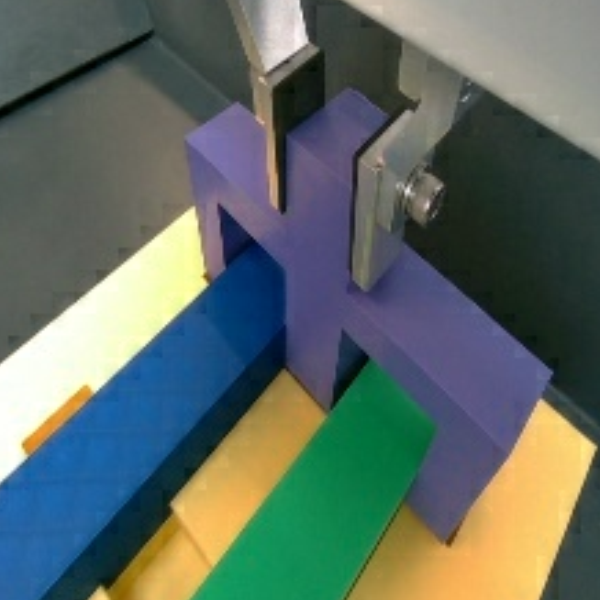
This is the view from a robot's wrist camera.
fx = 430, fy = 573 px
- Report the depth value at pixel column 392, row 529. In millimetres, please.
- roughly 179 mm
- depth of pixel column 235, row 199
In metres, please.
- roughly 0.181 m
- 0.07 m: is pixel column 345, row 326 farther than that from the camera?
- yes
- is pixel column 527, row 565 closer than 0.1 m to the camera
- no
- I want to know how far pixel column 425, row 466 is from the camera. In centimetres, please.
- roughly 15.9 cm
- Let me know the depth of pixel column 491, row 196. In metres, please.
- roughly 0.270 m
